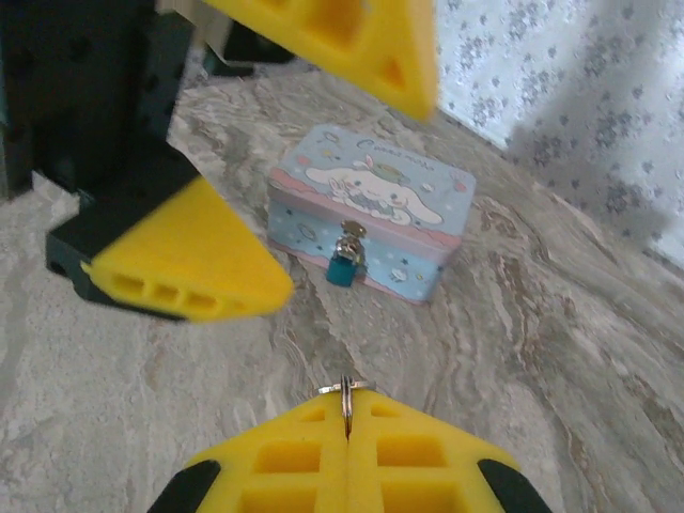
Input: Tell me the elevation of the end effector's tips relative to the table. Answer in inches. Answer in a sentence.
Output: The fingertips are 8.0 inches off the table.
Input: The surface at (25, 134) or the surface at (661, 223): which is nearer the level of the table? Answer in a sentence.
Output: Of the surface at (25, 134) and the surface at (661, 223), the surface at (661, 223) is lower.
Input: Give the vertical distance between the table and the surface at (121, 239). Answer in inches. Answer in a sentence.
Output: Measured up from the table, the surface at (121, 239) is at 7.5 inches.
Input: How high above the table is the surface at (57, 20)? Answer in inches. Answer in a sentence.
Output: Measured up from the table, the surface at (57, 20) is at 10.0 inches.
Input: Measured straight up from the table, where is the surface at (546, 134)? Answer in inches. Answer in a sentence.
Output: Measured up from the table, the surface at (546, 134) is at 2.0 inches.
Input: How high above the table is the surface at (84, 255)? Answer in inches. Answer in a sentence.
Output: Measured up from the table, the surface at (84, 255) is at 7.6 inches.
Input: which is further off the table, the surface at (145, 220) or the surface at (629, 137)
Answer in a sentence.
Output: Of the surface at (145, 220) and the surface at (629, 137), the surface at (145, 220) is higher.
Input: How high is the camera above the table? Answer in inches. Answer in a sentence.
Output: The lens's height over the table is 11.5 inches.
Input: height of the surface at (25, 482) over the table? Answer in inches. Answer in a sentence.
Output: Relative to the table, the height of the surface at (25, 482) is 0.0 inches.
